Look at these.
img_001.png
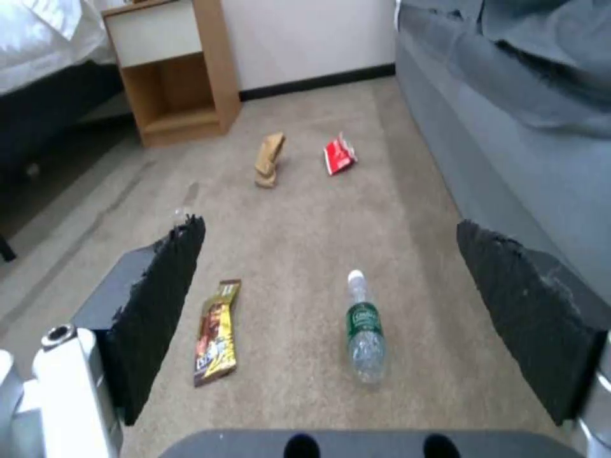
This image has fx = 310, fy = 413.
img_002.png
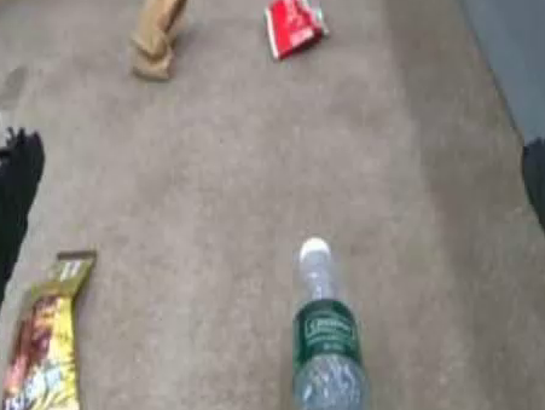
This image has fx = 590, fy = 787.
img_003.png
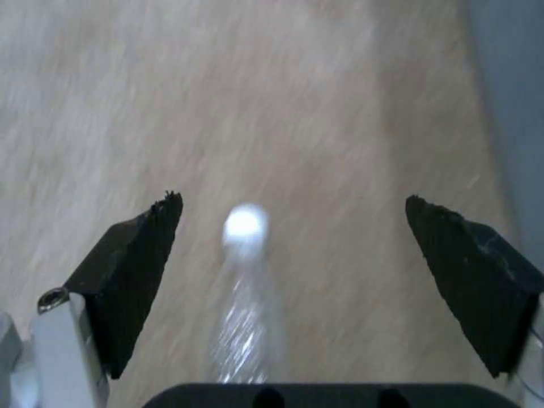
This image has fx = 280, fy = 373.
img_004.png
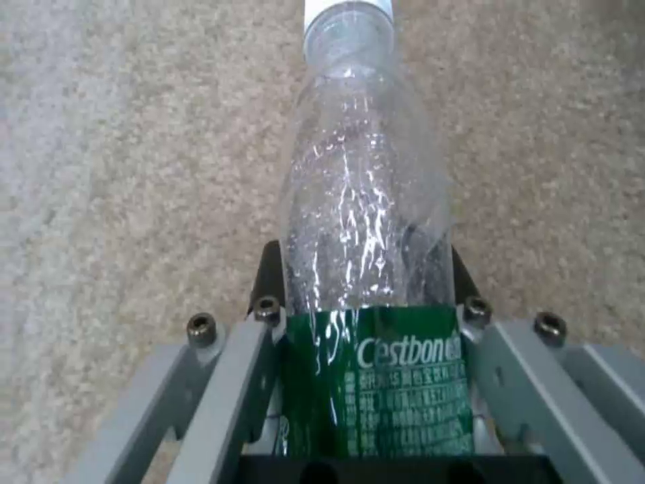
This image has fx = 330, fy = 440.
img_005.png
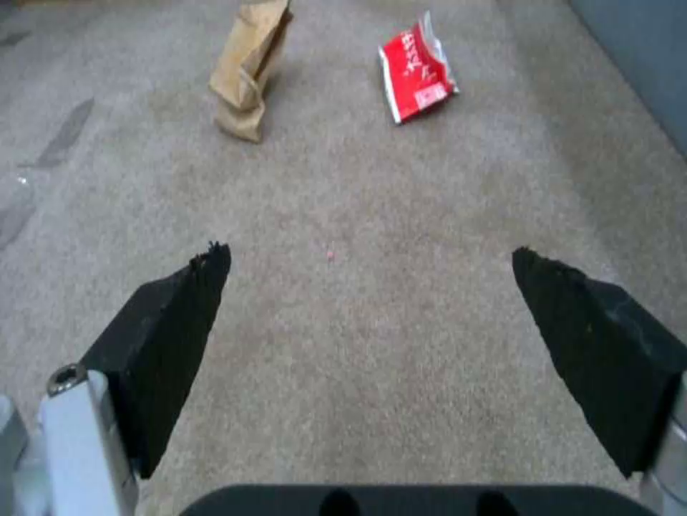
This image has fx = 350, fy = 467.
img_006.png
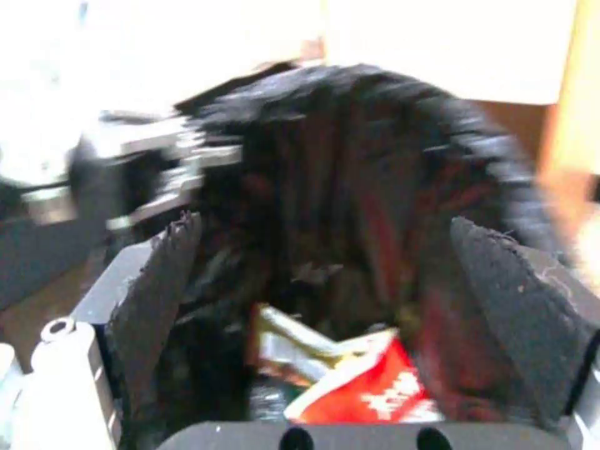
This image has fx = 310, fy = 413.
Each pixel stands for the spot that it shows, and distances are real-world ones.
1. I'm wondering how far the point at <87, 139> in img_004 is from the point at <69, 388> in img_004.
Estimated: 9.6 centimetres.
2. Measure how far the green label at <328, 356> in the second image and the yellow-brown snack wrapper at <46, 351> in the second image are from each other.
The distance is about 28.9 centimetres.
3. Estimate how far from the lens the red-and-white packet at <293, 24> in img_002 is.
102.2 centimetres, roughly.
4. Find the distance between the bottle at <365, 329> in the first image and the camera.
Close to 48.7 centimetres.
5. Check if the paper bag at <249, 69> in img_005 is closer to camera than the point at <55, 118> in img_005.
Yes
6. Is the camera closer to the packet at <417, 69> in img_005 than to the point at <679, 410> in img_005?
No
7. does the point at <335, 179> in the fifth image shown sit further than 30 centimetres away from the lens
Yes
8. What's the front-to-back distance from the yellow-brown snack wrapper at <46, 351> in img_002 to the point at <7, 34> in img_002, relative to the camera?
About 61.7 centimetres.
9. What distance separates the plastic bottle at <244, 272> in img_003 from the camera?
23.9 centimetres from the camera.
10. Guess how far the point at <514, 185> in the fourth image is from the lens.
13.3 centimetres.
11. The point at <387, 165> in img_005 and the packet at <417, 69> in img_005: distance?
That's roughly 15.2 centimetres.
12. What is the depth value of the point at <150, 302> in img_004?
Its depth is about 13.9 centimetres.
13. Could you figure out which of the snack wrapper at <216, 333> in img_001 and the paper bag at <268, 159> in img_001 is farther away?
That's the paper bag.
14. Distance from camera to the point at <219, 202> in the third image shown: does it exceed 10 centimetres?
Yes
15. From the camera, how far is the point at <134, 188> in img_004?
Approximately 15.7 centimetres.
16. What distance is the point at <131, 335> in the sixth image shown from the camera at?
Maybe 7.5 centimetres.
